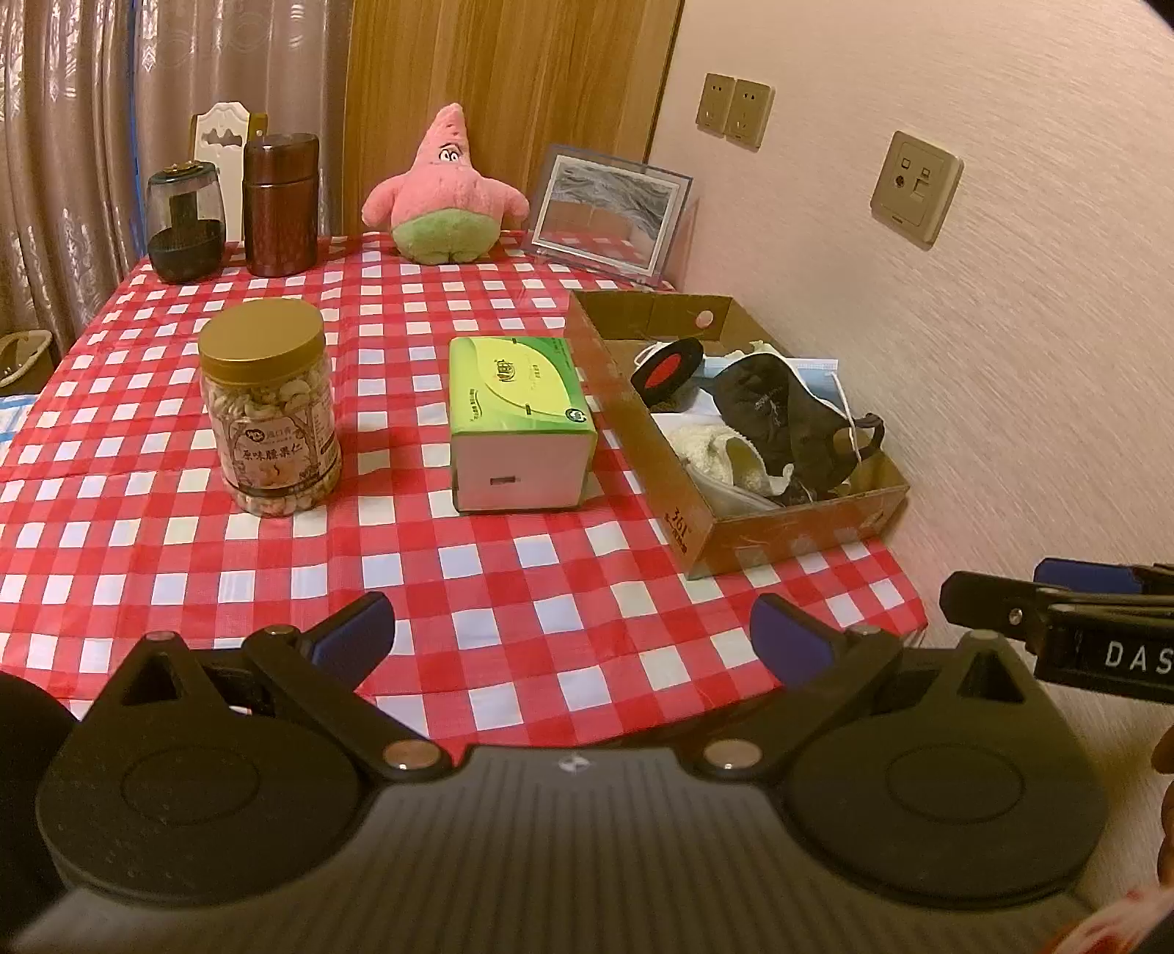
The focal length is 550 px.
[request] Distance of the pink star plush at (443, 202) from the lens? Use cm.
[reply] I'd estimate 65.0 centimetres.
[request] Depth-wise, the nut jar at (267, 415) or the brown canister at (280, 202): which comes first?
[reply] The nut jar is in front.
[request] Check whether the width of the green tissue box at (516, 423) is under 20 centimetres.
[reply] yes
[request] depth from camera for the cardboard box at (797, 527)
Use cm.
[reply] The camera is 37.6 centimetres from the cardboard box at (797, 527).
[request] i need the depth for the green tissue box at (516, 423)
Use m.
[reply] 0.352 metres, roughly.
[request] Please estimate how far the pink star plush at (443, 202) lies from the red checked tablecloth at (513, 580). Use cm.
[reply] Roughly 52.8 centimetres.
